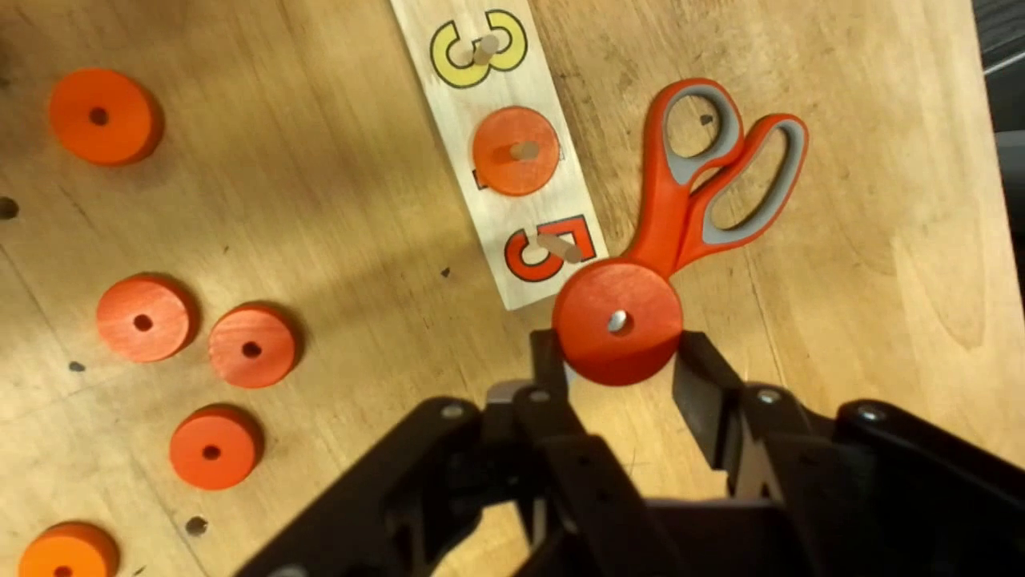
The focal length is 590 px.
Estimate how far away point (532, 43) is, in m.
0.253
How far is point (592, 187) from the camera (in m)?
0.274
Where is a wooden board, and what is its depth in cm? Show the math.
Pixel: (471, 89)
Opposite edges: (448, 156), (563, 114)
Span in the image = sqrt((563 - 448)^2 + (156 - 114)^2) = 122 px
Physical span ≈ 5.4 cm
Distance from the camera = focal length * physical span / span in the image = 590 * 5.4 / 122 = 26.1 cm
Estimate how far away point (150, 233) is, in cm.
24.4
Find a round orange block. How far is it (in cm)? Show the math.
Pixel: (105, 110)
Opposite edges: (84, 159), (125, 76)
Span in the image = sqrt((125 - 84)^2 + (159 - 76)^2) = 93 px
Physical span ≈ 3.5 cm
Distance from the camera = focal length * physical span / span in the image = 590 * 3.5 / 93 = 22.2 cm
